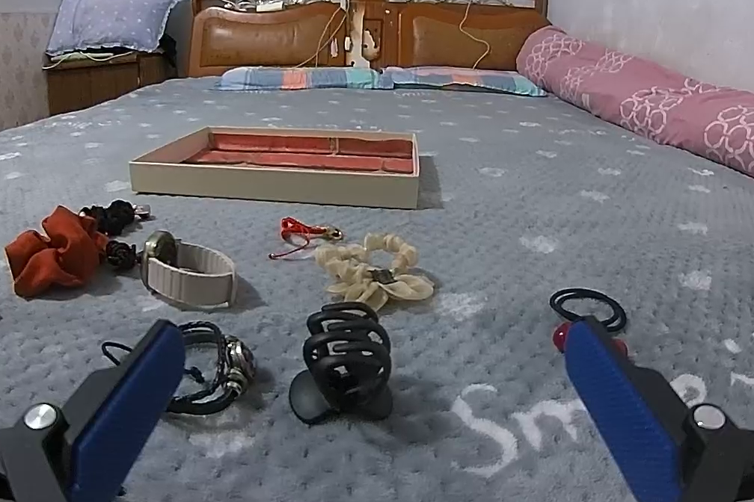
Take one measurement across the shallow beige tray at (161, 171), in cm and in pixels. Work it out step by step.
Physical size ≈ 35.8 cm
Opposite edges: (139, 157), (419, 171)
Apparent size = sqrt((419 - 139)^2 + (171 - 157)^2) = 280 px
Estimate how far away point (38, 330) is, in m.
0.217
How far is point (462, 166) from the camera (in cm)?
62.9
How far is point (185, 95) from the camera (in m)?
1.476
